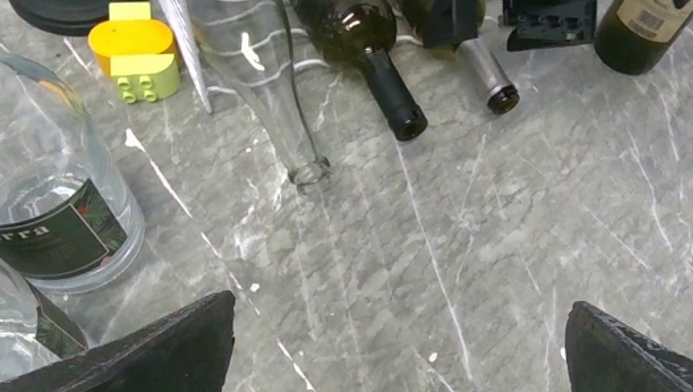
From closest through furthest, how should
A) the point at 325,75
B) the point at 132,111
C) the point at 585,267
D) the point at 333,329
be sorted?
the point at 333,329, the point at 585,267, the point at 132,111, the point at 325,75

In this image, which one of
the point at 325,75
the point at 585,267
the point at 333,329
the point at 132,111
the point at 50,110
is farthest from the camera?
the point at 325,75

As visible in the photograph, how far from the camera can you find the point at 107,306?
420 millimetres

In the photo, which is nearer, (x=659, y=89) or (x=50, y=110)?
(x=50, y=110)

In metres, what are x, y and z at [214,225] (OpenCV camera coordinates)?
(-0.100, 0.023, 0.458)

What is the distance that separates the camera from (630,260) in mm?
466

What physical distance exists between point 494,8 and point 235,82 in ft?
0.980

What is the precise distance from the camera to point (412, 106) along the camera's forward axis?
1.502ft

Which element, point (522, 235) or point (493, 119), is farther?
point (493, 119)

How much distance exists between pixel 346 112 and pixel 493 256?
0.598ft

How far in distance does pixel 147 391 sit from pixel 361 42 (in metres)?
0.413

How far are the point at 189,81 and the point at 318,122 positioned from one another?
11.7cm

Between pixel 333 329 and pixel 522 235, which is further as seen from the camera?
pixel 522 235

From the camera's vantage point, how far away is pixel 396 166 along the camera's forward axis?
0.496 m

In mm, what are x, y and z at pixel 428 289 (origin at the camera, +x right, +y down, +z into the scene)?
(65, 74, 441)

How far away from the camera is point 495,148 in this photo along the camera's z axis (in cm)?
51.3

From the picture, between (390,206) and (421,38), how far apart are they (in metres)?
0.168

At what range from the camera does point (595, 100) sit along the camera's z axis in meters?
0.552

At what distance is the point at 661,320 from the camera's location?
44.0 cm

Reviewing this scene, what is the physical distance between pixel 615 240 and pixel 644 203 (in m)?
0.055

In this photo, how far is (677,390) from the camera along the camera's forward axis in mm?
80

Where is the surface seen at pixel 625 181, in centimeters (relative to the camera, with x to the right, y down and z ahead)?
(26.1, -1.5, 50.7)

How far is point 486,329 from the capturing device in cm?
42.8
